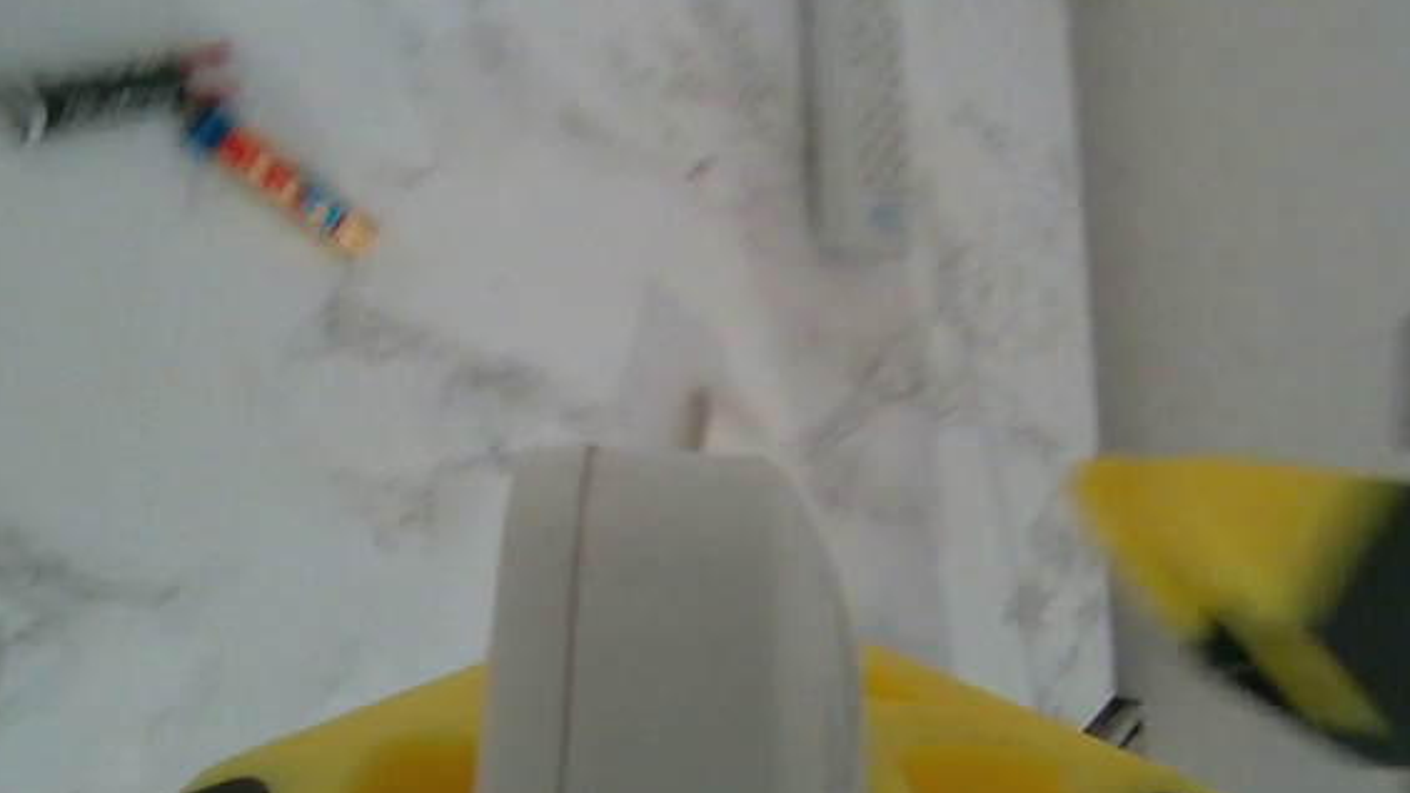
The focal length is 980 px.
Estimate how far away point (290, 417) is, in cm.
20.8
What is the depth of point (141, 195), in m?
0.186
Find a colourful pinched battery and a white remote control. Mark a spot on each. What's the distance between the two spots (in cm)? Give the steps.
Colourful pinched battery: at (213, 130), depth ≈ 18.9 cm
White remote control: at (857, 113), depth ≈ 36.7 cm
Gap across the image ≈ 16.3 cm
Depth gap = 36.7 - 18.9 = 17.8 cm
Straight-line distance = sqrt(gap across the image^2 + depth gap^2) = sqrt(16.3^2 + 17.8^2) = 24.1 cm
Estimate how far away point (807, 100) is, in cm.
38.0
